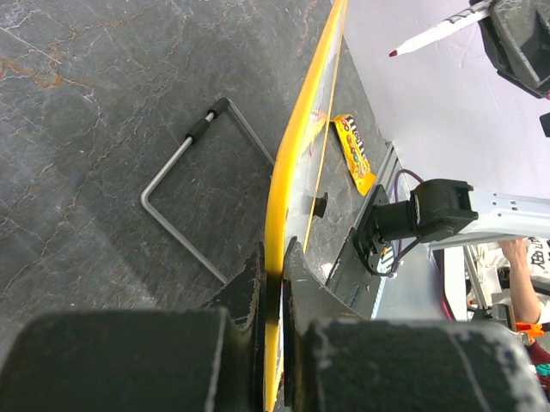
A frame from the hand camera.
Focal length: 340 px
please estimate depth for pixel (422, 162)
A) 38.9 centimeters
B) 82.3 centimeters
B) 82.3 centimeters

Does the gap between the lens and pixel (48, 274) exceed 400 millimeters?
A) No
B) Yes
A) No

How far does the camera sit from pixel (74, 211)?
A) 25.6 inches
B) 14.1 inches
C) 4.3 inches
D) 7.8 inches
D) 7.8 inches

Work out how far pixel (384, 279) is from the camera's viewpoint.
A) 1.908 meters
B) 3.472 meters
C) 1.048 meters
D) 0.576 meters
D) 0.576 meters

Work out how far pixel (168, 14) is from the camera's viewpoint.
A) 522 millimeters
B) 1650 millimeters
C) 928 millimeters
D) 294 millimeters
D) 294 millimeters

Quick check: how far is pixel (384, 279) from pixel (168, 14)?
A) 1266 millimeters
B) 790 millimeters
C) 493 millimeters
C) 493 millimeters

